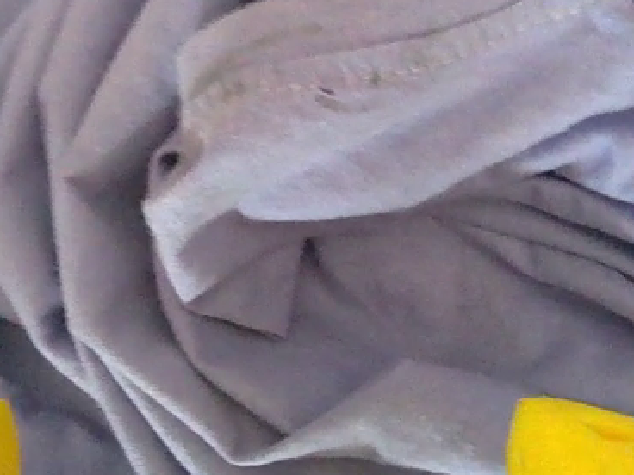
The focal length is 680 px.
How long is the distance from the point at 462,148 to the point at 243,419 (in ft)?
0.250

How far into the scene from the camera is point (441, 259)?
0.577ft

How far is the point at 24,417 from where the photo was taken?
0.179m

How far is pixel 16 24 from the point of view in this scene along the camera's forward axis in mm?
187

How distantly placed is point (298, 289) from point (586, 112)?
82 millimetres

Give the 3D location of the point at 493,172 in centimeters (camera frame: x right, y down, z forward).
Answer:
(3.9, -1.5, 15.5)

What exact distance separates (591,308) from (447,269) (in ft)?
0.112

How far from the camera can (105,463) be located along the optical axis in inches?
7.08

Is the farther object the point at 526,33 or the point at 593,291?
the point at 593,291

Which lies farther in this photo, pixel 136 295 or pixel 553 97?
pixel 136 295

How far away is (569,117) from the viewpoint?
12.7cm

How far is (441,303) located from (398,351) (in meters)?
0.016

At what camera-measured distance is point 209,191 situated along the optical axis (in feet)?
0.420

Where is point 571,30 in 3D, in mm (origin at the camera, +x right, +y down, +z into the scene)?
(44, -36, 119)

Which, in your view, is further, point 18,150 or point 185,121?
point 18,150

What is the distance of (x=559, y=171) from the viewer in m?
0.152

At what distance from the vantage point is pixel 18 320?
0.175 m
